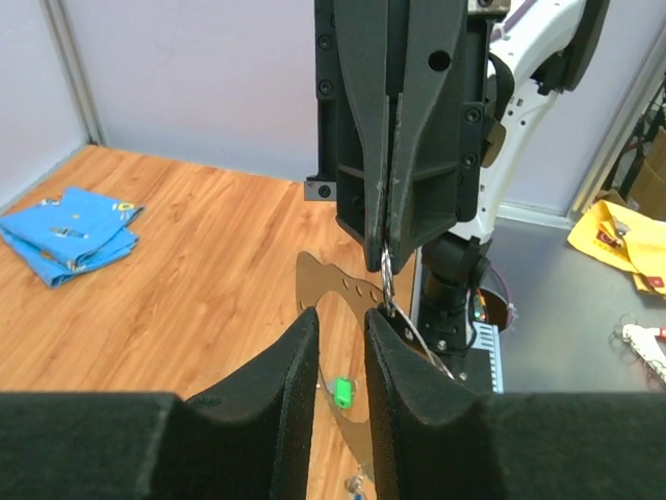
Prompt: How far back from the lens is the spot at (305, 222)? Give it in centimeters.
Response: It's roughly 81.2 cm from the lens.

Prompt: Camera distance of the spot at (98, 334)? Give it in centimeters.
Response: It's 60.4 cm away.

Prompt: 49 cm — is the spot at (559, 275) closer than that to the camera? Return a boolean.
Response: False

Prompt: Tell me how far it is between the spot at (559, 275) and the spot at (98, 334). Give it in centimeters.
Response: Roughly 72.3 cm in a straight line.

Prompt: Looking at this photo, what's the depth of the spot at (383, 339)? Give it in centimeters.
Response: It's about 11.1 cm away.

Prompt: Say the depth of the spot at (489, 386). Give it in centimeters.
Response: Approximately 58.3 cm.

